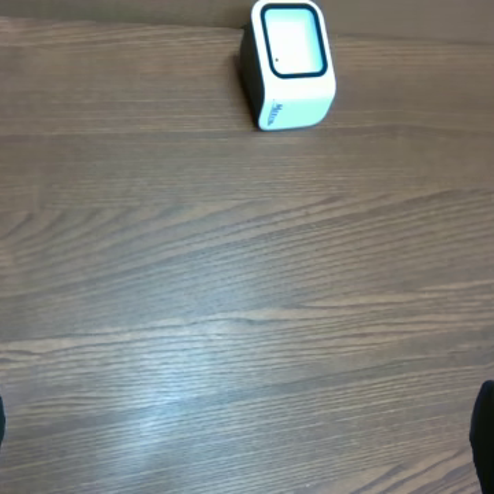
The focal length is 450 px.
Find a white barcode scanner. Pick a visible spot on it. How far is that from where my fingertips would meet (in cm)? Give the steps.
Where the fingertips would meet: at (225, 405), depth ≈ 9.5 cm
White barcode scanner: at (287, 69), depth ≈ 48.4 cm
Ahead = object depth - fingertip depth = 48.4 - 9.5 = 38.9 cm
Right of the fingertips ≈ 6.4 cm
Down from the fingertips ≈ -22.8 cm
Distance = √(ahead² + right² + down²) = √(38.9² + 6.4² + (-22.8)²) = 45.5 cm
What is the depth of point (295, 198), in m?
0.505
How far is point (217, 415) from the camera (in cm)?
39.6
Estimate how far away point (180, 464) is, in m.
0.374
